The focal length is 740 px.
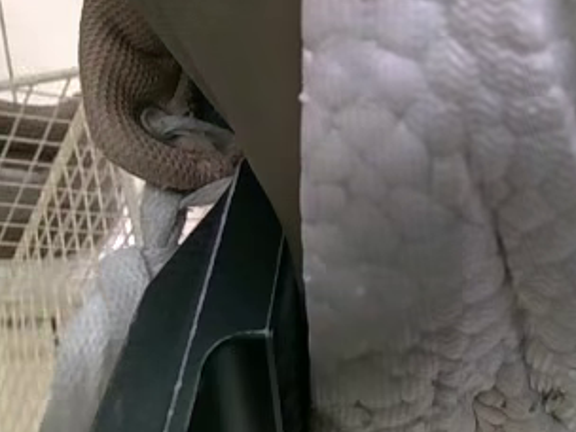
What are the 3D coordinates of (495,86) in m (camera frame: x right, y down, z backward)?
(0.016, -0.010, -0.054)

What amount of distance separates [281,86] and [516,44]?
2.0 centimetres

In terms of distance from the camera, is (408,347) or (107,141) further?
(107,141)

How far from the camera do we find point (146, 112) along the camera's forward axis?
0.09 m

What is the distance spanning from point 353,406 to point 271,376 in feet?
0.04

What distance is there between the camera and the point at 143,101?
0.09 m

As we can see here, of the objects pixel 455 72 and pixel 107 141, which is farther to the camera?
pixel 107 141

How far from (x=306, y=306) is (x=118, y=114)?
0.132 ft

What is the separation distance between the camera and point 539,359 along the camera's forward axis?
2.67 inches

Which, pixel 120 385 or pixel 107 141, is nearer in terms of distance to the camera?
pixel 120 385

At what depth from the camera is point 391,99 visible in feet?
0.18

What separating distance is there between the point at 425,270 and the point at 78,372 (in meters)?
0.04

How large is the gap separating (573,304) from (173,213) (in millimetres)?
53

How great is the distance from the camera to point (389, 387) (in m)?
0.07

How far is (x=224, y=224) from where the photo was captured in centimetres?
7.3

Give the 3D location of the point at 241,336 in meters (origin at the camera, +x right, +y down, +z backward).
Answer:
(-0.004, 0.010, -0.063)

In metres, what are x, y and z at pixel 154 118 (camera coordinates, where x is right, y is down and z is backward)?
(-0.016, -0.012, -0.094)

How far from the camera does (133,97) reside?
9.2 cm

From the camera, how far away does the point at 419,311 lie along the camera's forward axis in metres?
0.06

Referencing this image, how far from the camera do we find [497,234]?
2.37 inches

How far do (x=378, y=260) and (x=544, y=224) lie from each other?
0.01 m
